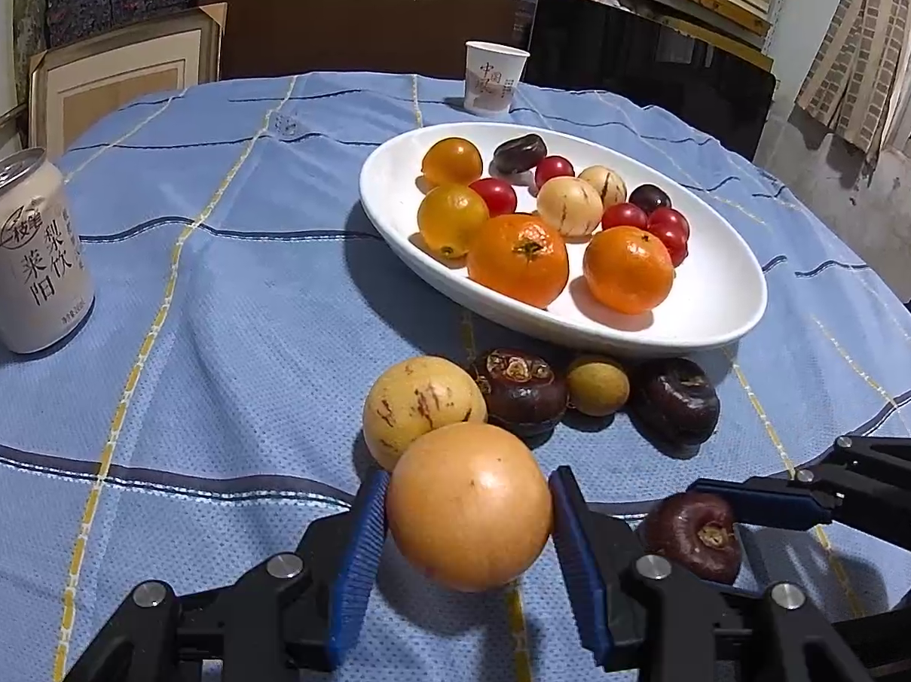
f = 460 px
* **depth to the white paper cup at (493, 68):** 0.43 m.
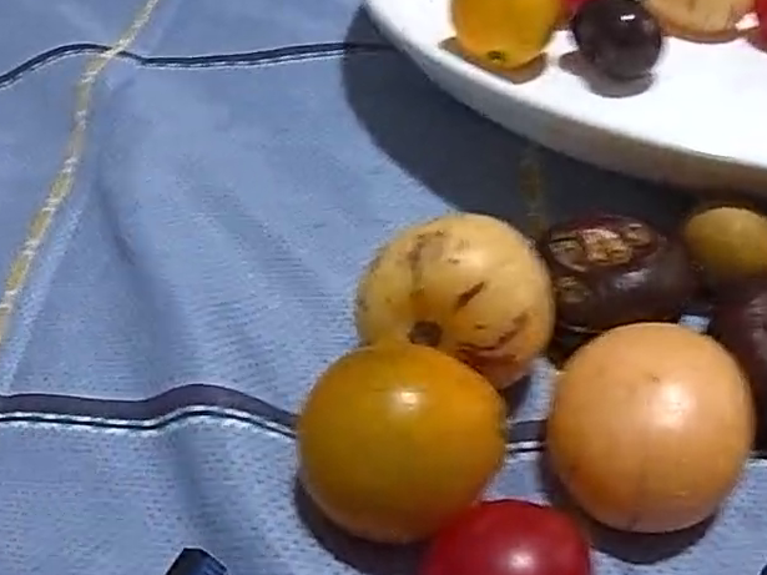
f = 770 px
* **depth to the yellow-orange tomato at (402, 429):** 0.13 m.
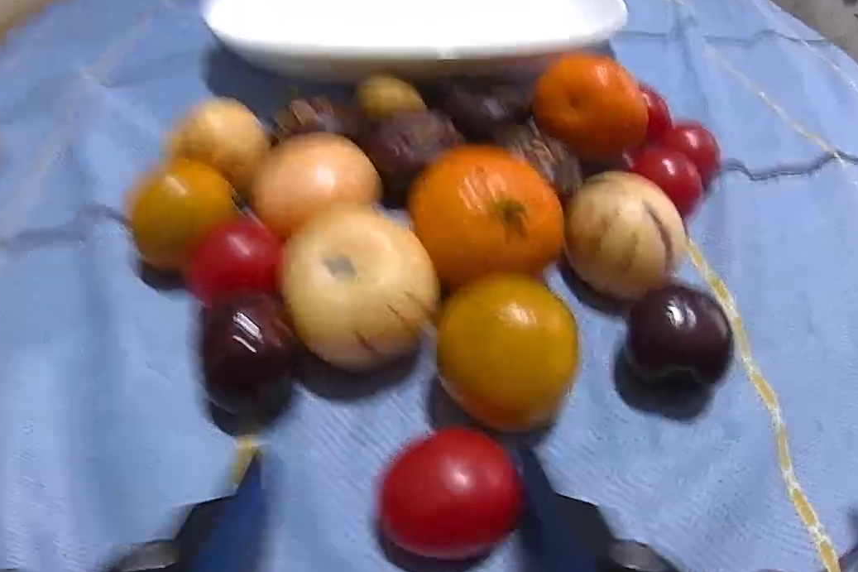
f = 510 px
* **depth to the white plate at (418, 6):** 0.30 m.
